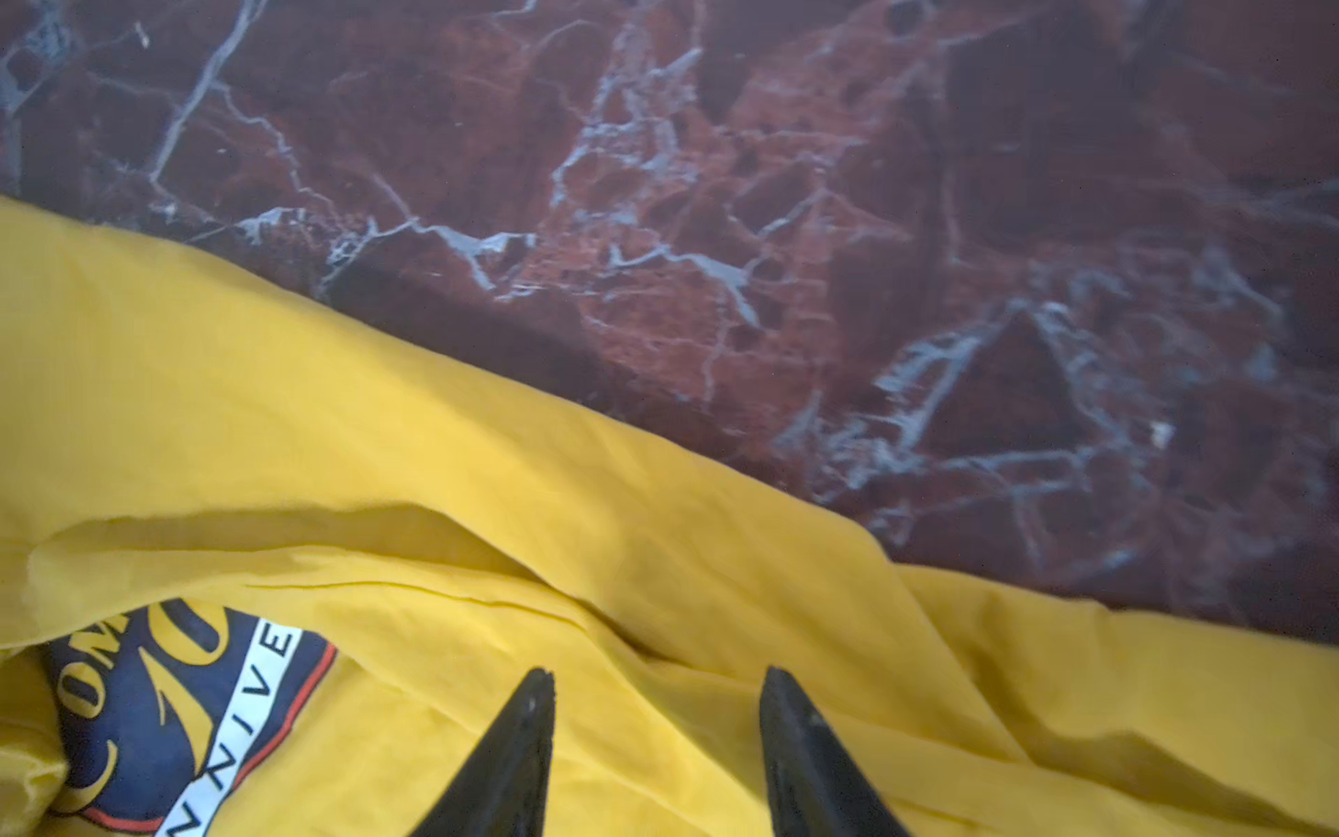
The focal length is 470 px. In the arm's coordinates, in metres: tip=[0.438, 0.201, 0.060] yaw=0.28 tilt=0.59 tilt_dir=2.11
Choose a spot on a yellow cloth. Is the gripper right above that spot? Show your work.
Yellow cloth: pixel (248, 457)
Where the gripper would land: (669, 630)
Gap right in the image ≈ -0.144 m
Gap up in the image ≈ 0.047 m
Image right, in the arm's axes = (cos(yaw), sin(yaw)) = (cos(0.28), sin(0.28)) = (0.961, 0.276)
Image up, in the arm's axes = (-sin(yaw), cos(yaw)) = (-0.276, 0.961)
Move = gap right × image right + gap up × image up = -0.144 × (0.961, 0.276) + 0.047 × (-0.276, 0.961) = (-0.151, 0.005) m
New position = tip + move = (0.438, 0.201) + (-0.151, 0.005) = (0.287, 0.206) m
Distance to move = √((-0.151)² + 0.005²) = 0.151 m
Lined up (within 0.02 m)? 0.151 ≥ 0.02, so no
